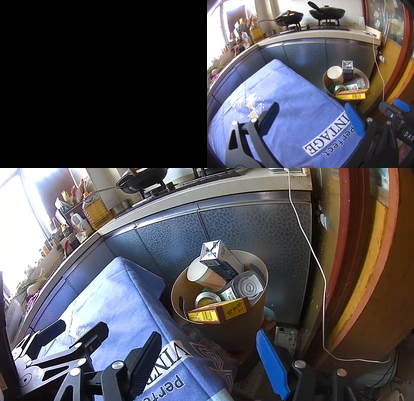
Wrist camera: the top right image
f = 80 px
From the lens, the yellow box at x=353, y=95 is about nine inches away.
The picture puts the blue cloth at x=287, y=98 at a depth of ten inches.
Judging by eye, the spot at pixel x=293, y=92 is ten inches from the camera.
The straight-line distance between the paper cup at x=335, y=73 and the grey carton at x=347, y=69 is three inches.
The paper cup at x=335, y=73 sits fourteen inches from the camera.
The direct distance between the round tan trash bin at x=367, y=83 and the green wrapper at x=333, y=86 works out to six inches.
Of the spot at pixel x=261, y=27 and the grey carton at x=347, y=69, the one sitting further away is the spot at pixel x=261, y=27.
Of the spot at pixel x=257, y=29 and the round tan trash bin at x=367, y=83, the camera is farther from the spot at pixel x=257, y=29.
